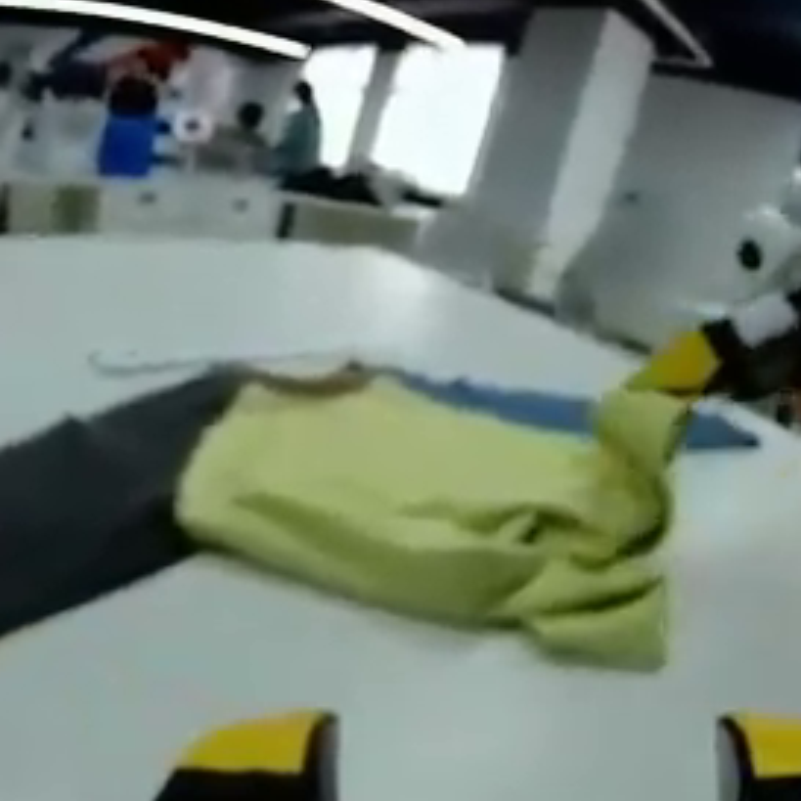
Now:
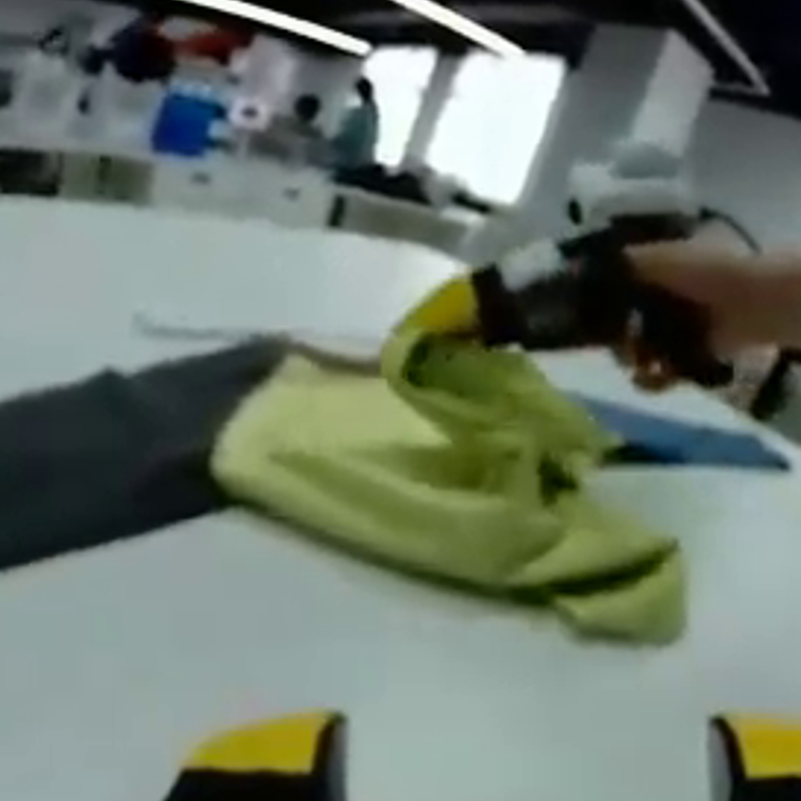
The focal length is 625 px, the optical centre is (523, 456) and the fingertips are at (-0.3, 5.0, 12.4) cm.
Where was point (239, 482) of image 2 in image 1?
[203, 528]
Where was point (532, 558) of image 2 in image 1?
[514, 588]
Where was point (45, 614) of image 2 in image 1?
[28, 685]
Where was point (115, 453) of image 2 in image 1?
[81, 506]
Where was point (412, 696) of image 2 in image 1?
[401, 735]
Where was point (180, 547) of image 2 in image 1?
[151, 601]
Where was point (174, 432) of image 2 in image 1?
[136, 479]
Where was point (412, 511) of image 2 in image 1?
[385, 545]
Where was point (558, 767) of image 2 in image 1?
[555, 793]
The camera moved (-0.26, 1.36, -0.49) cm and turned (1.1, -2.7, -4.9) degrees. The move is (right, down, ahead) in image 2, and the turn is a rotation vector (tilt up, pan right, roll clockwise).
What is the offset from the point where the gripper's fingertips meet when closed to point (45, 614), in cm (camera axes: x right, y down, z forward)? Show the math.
Match in image 1: (28, 685)
Lens distortion: too large to triangulate
Estimated depth: about 16.2 cm
Right of the camera: about -16.4 cm
Down from the camera: about 5.4 cm
Offset = (right, down, depth) - fingertips = (-16.4, 5.4, 16.2) - (-0.3, 5.0, 12.4) = (-16.1, 0.4, 3.8) cm
Between the fingers? no
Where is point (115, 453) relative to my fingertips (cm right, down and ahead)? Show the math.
Match in image 1: (81, 506)
Lens distortion: too large to triangulate
Estimated depth: about 25.3 cm
Right of the camera: about -19.5 cm
Down from the camera: about -0.2 cm
Offset = (right, down, depth) - fingertips = (-19.5, -0.2, 25.3) - (-0.3, 5.0, 12.4) = (-19.2, -5.2, 12.9) cm
Between the fingers? no
